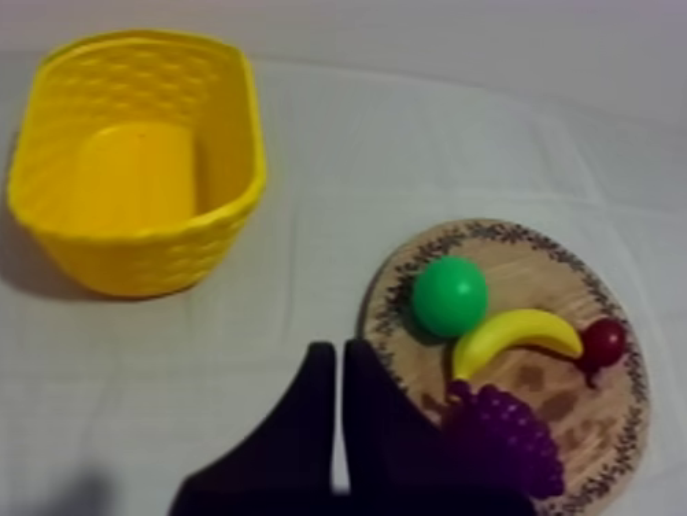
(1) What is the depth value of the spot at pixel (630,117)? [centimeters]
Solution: The estimated depth of the spot at pixel (630,117) from the camera is 84.4 centimeters.
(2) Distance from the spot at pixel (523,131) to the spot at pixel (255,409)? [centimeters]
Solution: From the spot at pixel (255,409) to the spot at pixel (523,131) it is 55.4 centimeters.
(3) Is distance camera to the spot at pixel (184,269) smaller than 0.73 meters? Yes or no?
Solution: Yes
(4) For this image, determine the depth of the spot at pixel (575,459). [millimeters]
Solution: From the viewpoint of this photo, the spot at pixel (575,459) is 433 millimeters away.
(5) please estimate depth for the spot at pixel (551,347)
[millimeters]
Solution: The z-distance from the camera to the spot at pixel (551,347) is 490 millimeters.
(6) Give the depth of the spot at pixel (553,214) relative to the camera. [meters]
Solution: Relative to the camera, the spot at pixel (553,214) sits at a depth of 0.629 meters.
